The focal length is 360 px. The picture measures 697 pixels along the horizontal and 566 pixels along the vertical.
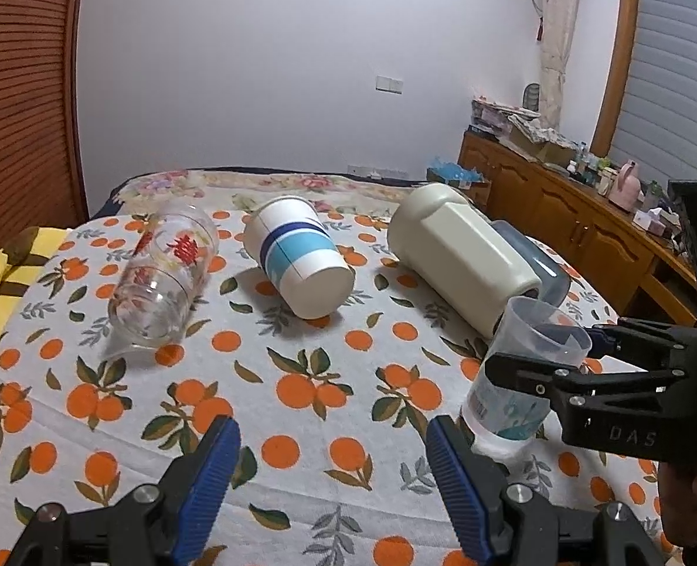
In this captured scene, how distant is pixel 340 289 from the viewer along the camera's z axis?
26.7 centimetres

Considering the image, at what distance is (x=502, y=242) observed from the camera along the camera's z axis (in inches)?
11.39

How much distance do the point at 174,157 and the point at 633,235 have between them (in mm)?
2408

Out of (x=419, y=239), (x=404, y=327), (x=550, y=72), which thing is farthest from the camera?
(x=550, y=72)

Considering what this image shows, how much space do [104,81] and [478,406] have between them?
2371mm

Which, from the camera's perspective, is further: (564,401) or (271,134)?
(271,134)

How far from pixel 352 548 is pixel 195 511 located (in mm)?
106

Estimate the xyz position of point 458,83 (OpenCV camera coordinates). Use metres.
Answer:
(0.726, -1.348, 2.059)

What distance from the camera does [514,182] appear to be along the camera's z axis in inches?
71.64

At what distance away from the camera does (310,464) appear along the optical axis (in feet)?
0.57

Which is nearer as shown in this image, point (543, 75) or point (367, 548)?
point (367, 548)

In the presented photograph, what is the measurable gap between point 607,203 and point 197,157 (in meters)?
2.25

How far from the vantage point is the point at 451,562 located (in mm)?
135

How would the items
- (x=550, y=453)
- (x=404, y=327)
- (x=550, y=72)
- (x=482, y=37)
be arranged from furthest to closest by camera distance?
(x=482, y=37), (x=550, y=72), (x=404, y=327), (x=550, y=453)

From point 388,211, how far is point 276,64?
126.9 centimetres

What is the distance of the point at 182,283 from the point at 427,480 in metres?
0.20

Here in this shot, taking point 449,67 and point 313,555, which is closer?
point 313,555

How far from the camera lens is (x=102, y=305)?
9.58 inches

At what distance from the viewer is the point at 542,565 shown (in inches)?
1.83

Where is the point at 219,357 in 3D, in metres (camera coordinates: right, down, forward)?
(-0.086, 0.048, 0.225)

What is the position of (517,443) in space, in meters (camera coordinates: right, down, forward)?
(0.104, 0.094, 0.185)

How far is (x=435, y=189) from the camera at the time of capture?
1.053ft

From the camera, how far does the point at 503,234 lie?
0.35m
